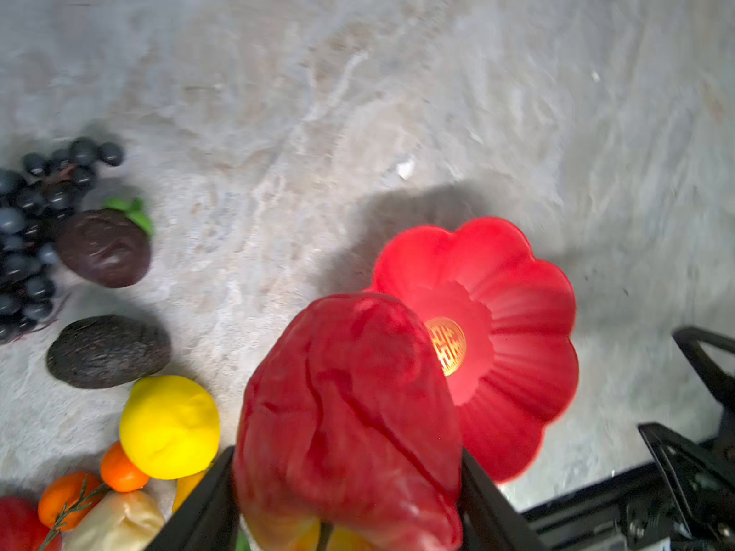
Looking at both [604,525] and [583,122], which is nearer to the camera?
[583,122]

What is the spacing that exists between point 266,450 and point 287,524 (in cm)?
1.5

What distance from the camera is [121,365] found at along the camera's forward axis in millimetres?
221

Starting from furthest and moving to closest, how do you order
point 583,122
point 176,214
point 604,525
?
point 604,525 → point 583,122 → point 176,214

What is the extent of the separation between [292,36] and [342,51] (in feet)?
0.16

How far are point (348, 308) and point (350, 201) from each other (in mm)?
234

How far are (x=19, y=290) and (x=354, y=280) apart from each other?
27.6 centimetres

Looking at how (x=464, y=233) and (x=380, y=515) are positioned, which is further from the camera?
(x=464, y=233)

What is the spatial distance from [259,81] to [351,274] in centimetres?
19.1

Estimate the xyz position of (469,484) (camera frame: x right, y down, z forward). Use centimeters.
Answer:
(2.4, 4.6, 7.4)

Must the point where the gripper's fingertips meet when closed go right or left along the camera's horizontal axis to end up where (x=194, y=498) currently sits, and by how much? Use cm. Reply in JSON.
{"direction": "left", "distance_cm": 2.9}

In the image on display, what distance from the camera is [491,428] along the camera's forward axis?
0.34 metres

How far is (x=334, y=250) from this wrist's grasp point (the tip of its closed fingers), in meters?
0.23

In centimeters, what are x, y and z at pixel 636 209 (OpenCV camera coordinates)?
(32.1, -7.4, 40.5)

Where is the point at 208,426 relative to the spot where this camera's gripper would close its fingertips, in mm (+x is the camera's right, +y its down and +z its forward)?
(-127, 67, 157)

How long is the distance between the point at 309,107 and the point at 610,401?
480mm

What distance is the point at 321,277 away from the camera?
0.31 meters

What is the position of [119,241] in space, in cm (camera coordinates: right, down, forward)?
(-18.6, -2.4, 21.5)

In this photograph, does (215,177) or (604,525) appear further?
(604,525)

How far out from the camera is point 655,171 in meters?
0.41

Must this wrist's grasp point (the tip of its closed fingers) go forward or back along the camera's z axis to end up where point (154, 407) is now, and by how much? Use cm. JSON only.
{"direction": "forward", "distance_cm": 13.5}

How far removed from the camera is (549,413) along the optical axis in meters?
0.33

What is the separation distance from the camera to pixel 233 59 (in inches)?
10.90

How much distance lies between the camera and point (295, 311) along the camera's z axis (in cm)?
30.3

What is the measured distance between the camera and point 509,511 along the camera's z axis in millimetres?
65

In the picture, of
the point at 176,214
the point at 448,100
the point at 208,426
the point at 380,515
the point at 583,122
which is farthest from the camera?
the point at 583,122

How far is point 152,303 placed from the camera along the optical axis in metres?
0.27
